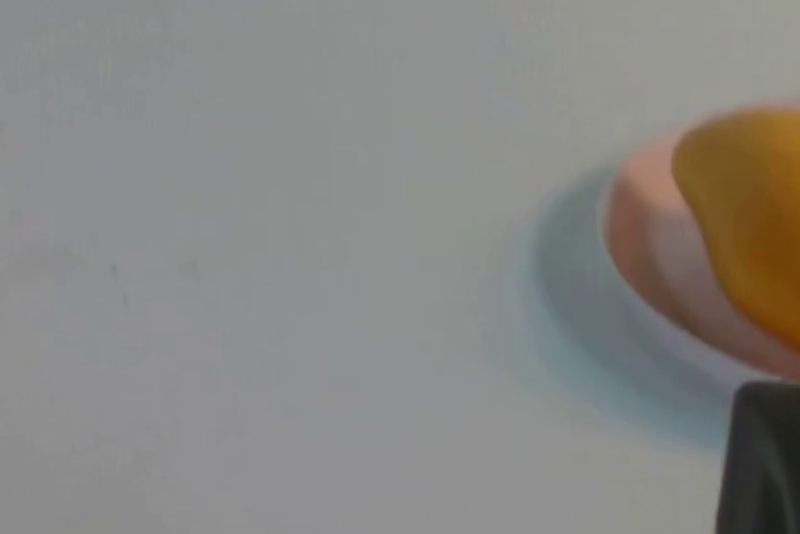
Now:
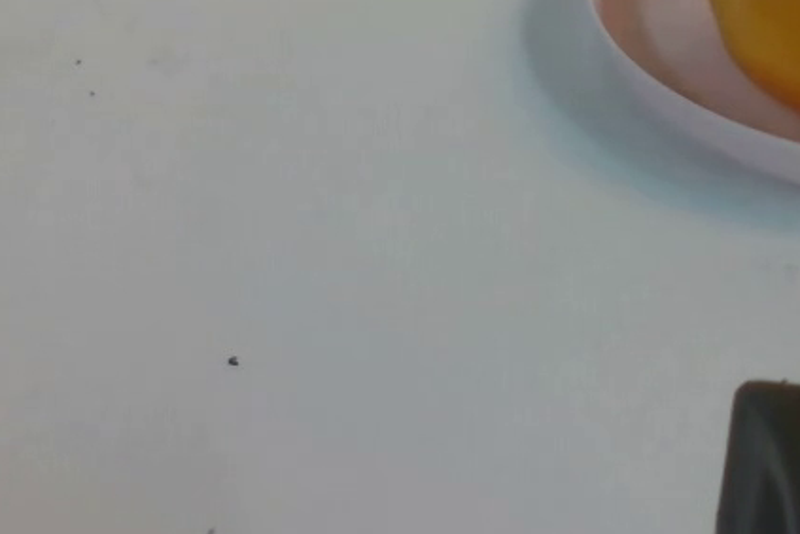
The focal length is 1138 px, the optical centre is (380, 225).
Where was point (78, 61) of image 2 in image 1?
[120, 277]
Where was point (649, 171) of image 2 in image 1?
[653, 399]
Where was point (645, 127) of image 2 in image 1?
[650, 356]
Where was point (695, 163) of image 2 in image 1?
[696, 393]
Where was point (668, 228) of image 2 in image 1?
[670, 456]
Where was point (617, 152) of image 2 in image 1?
[622, 379]
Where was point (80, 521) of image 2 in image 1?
out of view
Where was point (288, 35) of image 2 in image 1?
[316, 255]
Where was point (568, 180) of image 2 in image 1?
[575, 406]
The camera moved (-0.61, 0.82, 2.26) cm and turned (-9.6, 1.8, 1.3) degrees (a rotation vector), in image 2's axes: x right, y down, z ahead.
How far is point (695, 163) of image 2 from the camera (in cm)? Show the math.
Match in image 1: (696, 393)
Lens distortion: small
With the camera's turn undone = (696, 393) rotated by (9.6, -1.8, -1.3) degrees = (656, 194)
Disparity in x = 656 - 695 = -39 px
Pixels from centre = 656 - 380 = 276 px
Depth = (focal length · move right - pixels from centre · move ahead) / disparity = (1138 · (-0.61) - 276 · 2.26) / (-39) = (-694.18 - 623.76) / (-39) = -1317.94 / (-39) = 33.8 cm
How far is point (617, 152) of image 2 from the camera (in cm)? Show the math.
Match in image 1: (622, 379)
Lens distortion: small
With the camera's turn undone = (622, 379) rotated by (9.6, -1.8, -1.3) degrees = (584, 182)
Disparity in x = 584 - 617 = -33 px
Pixels from centre = 584 - 380 = 204 px
Depth = (focal length · move right - pixels from centre · move ahead) / disparity = (1138 · (-0.61) - 204 · 2.26) / (-33) = (-694.18 - 461.04) / (-33) = -1155.22 / (-33) = 35.0 cm
